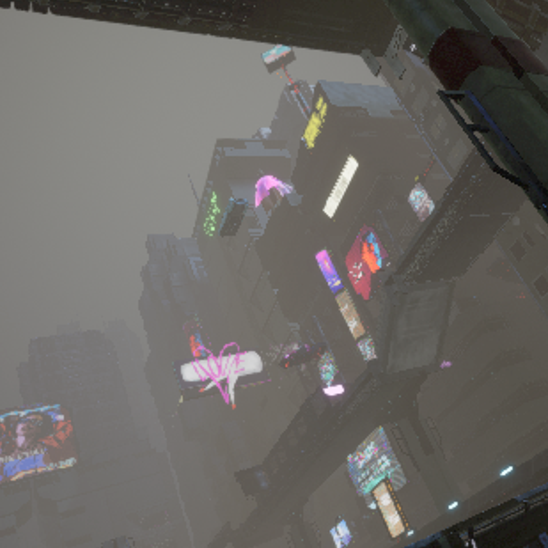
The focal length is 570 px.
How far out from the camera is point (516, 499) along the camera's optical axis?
480 inches

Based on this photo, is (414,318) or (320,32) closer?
(320,32)

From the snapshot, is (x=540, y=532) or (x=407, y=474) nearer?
(x=540, y=532)

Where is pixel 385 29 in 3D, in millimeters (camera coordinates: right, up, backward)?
(4503, 9442, -22129)

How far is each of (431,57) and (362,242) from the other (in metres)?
42.0

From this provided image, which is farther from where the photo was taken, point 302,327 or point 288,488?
point 302,327

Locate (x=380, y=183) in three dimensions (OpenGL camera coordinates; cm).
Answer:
(996, 807, -5090)

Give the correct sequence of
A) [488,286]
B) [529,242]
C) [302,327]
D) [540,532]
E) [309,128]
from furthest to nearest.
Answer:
[302,327] > [309,128] > [488,286] > [529,242] > [540,532]

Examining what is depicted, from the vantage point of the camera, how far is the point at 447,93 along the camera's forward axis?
9245 mm

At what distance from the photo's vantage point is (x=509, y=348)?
1642 inches

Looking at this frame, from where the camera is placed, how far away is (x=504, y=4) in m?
19.8

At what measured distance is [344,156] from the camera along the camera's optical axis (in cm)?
5637

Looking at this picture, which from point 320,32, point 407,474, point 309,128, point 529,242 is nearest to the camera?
point 320,32

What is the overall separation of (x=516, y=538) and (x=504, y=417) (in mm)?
32061

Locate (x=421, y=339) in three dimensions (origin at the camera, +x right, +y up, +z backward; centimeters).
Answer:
(1017, -450, -3722)

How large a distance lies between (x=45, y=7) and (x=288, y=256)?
175 feet

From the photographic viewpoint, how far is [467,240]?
31.7 m

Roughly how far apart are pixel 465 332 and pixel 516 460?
10631 millimetres

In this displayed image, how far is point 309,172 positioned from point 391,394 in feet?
102

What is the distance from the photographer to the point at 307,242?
65.0 meters

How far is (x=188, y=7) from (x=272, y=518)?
55321 mm

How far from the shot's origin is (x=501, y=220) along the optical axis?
3119cm

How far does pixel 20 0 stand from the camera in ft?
60.5
